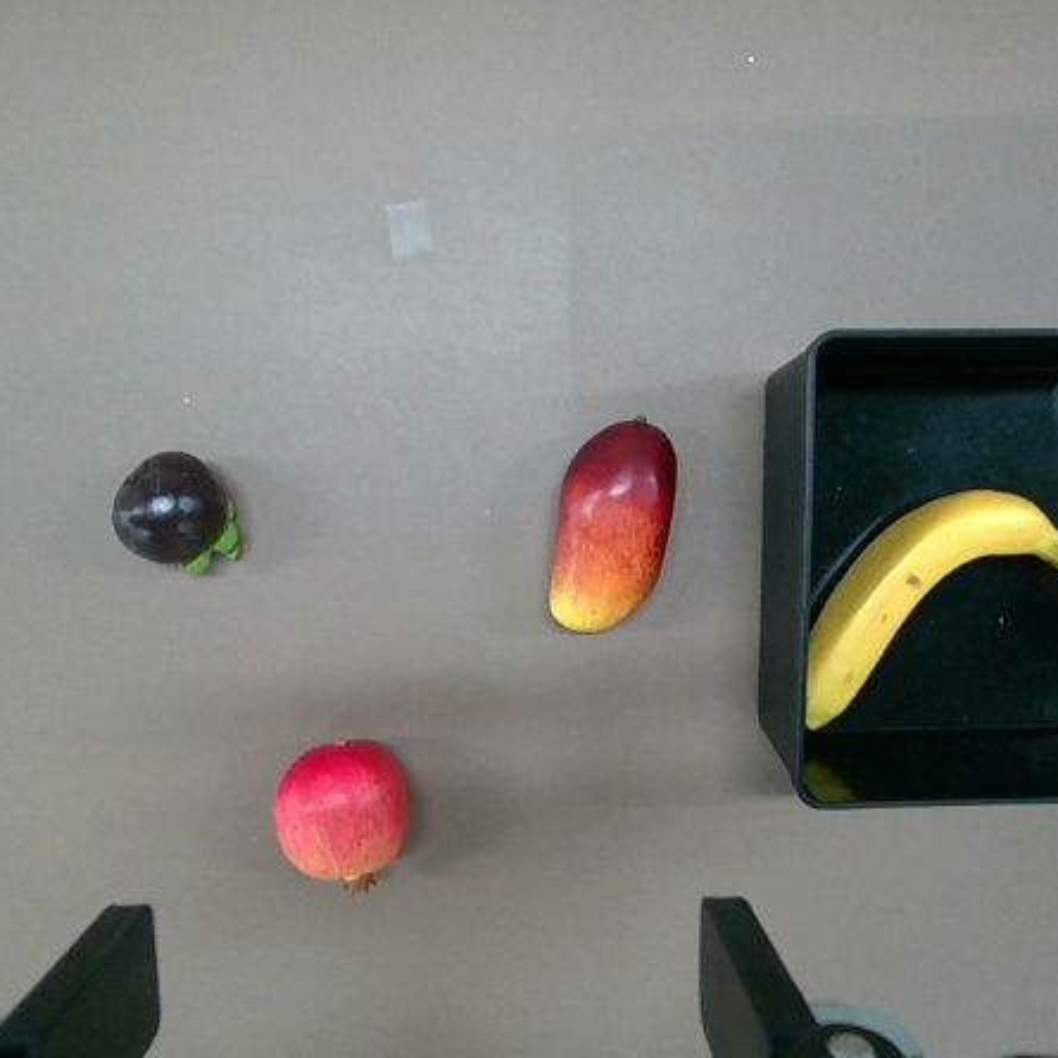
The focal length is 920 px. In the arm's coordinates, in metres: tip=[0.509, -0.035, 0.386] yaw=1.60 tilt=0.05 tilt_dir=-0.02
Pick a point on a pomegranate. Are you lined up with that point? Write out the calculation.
Pomegranate: pixel (338, 800)
Going straight down, the gripper lands at: (477, 590)
Gap right in the image ≈ -0.077 m
Gap up in the image ≈ -0.107 m
Image right, in the arm's axes = (cos(yaw), sin(yaw)) = (cos(1.60), sin(1.60)) = (-0.029, 1.000)
Image up, in the arm's axes = (-sin(yaw), cos(yaw)) = (-1.000, -0.029)
Move = gap right · image right + gap up · image up = -0.077 · (-0.029, 1.000) + (-0.107) · (-1.000, -0.029) = (0.109, -0.074) m
Goal = tip + move = (0.509, -0.035) + (0.109, -0.074) = (0.618, -0.109) m
Distance to move = √(0.109² + (-0.074)²) = 0.132 m
Lined up (within 0.02 m)? 0.132 ≥ 0.02, so no
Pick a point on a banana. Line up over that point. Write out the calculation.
Banana: pixel (952, 529)
Going straight down, the gripper lands at: (477, 590)
Gap right in the image ≈ 0.268 m
Gap up in the image ≈ 0.035 m
Image right, in the arm's axes = (cos(yaw), sin(yaw)) = (cos(1.60), sin(1.60)) = (-0.029, 1.000)
Image up, in the arm's axes = (-sin(yaw), cos(yaw)) = (-1.000, -0.029)
Move = gap right · image right + gap up · image up = 0.268 · (-0.029, 1.000) + 0.035 · (-1.000, -0.029) = (-0.043, 0.267) m
Goal = tip + move = (0.509, -0.035) + (-0.043, 0.267) = (0.466, 0.232) m
Distance to move = √((-0.043)² + 0.267²) = 0.270 m
Lined up before moving (within 0.02 m)? 0.270 ≥ 0.02, so no
